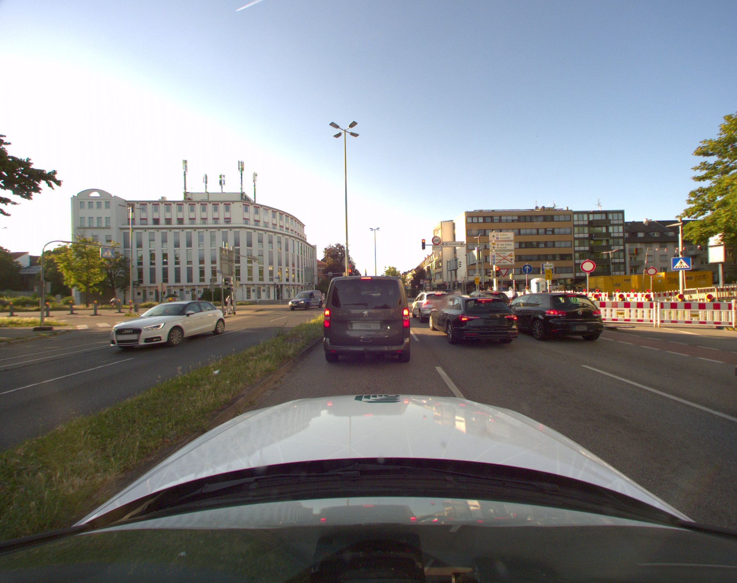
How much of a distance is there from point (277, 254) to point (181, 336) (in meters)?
57.6

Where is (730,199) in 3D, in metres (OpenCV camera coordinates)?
(14.90, -3.70, 11.52)

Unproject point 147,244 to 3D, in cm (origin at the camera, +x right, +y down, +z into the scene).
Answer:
(-4595, -917, 5600)

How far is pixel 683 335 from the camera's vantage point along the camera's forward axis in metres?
9.05

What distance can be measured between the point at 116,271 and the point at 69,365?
200 feet

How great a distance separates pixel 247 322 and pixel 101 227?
6181 centimetres

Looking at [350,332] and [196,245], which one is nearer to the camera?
[350,332]

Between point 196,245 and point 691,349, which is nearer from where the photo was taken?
point 691,349

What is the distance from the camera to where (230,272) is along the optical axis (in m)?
27.4

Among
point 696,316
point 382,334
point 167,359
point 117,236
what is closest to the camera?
point 382,334

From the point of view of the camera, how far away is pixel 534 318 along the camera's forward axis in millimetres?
8899

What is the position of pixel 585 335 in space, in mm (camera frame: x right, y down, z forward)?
(6615, 1414, 8599)

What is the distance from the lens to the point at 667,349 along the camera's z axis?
22.6 ft

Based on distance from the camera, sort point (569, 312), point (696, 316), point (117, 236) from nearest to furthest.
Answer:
point (569, 312)
point (696, 316)
point (117, 236)

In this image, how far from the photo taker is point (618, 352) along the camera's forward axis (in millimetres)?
6718

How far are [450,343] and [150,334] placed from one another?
9.09 meters

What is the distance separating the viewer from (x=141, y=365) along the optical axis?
20.5 feet

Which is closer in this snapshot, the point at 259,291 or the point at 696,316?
the point at 696,316

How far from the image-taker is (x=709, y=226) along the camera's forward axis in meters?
15.3

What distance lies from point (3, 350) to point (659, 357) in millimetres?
20340

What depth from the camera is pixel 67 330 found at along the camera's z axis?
1617 cm

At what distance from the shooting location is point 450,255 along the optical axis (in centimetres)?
6665

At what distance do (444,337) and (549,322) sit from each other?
3050mm
